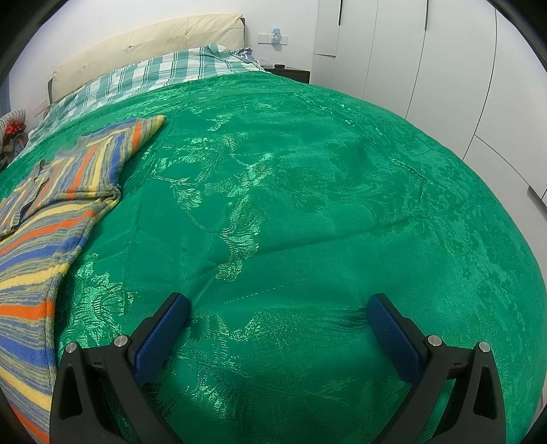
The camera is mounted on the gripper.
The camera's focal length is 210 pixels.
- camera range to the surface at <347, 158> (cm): 17.3
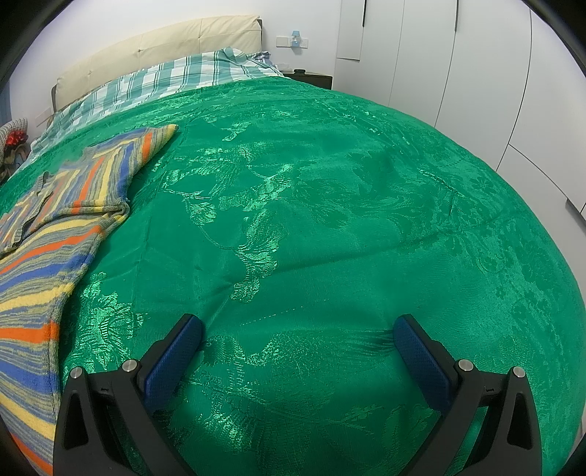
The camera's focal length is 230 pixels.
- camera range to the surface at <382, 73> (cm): 100.9
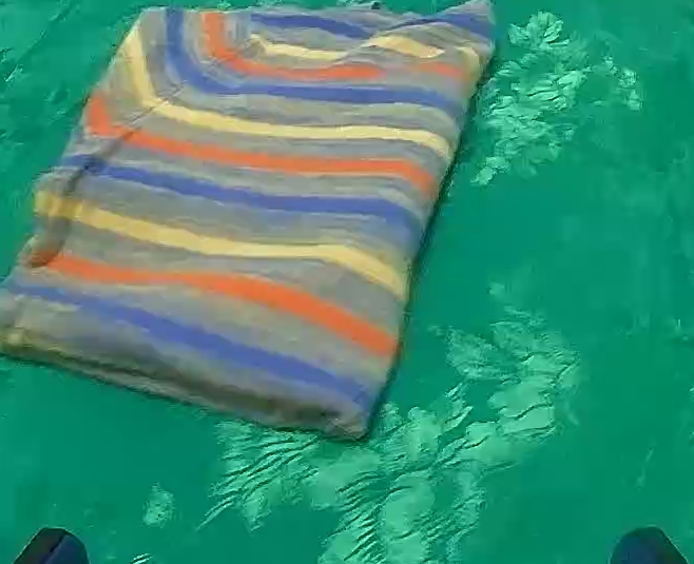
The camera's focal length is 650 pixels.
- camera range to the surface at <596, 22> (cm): 37.2
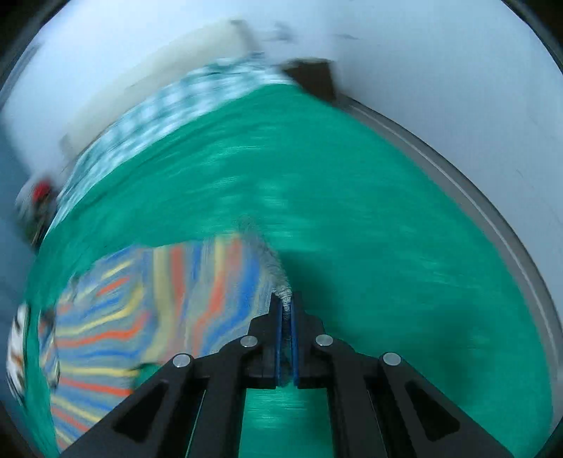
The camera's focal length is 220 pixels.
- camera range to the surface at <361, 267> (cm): 18.1
